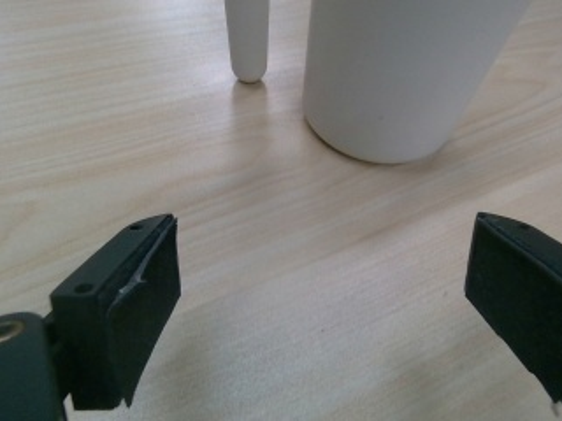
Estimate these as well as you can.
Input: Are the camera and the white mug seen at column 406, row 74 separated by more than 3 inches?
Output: Yes
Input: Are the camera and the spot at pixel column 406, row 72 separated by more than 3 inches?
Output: Yes
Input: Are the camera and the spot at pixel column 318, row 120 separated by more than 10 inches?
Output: No
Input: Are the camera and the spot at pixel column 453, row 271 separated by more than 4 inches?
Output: Yes
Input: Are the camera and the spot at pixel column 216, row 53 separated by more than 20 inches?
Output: No
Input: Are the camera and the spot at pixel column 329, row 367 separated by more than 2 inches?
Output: Yes
